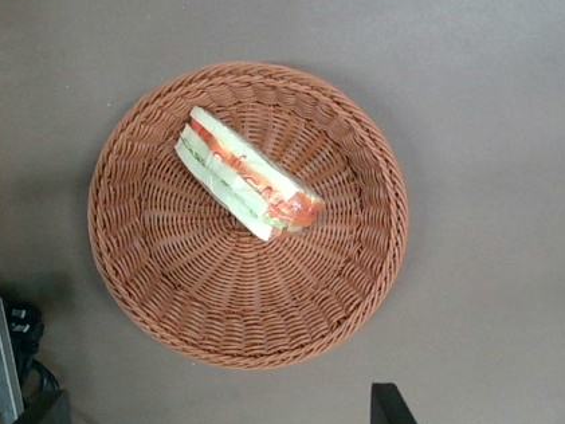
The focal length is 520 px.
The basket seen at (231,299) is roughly 29.1 cm across.
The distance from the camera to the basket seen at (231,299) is 53.7 cm.
